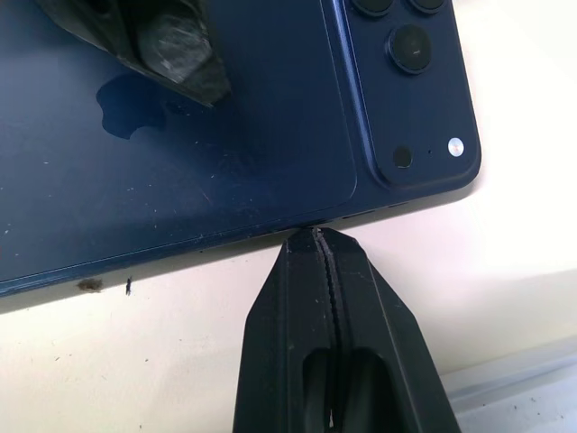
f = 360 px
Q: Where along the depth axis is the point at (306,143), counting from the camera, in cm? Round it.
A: Roughly 10 cm from the viewpoint.
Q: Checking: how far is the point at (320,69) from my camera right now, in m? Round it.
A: 0.10 m or so.
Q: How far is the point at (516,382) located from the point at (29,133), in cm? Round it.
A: Best guess: 16 cm.
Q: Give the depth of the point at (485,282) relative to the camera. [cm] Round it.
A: 12 cm from the camera.
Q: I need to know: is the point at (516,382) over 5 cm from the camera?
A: yes
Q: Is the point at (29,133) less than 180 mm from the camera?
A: yes
